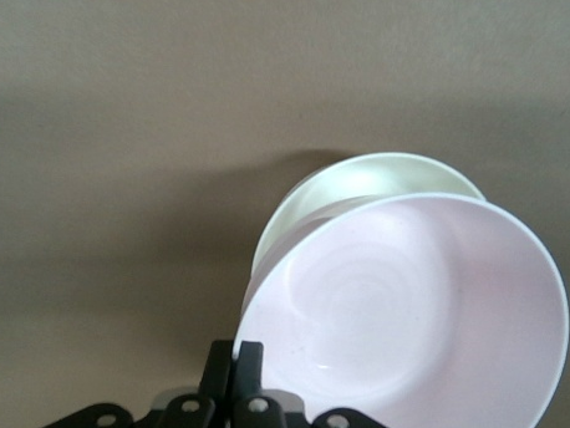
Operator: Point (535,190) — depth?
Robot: 26.1 cm.
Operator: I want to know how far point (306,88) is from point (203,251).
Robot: 9.7 cm.
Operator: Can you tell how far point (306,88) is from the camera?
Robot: 23.3 cm.
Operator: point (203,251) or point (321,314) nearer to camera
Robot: Point (321,314).
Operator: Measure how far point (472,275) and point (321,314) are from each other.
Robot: 6.2 cm.
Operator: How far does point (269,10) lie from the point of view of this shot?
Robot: 22.2 cm.
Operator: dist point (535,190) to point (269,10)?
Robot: 16.8 cm.
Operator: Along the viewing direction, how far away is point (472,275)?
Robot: 19.5 cm.
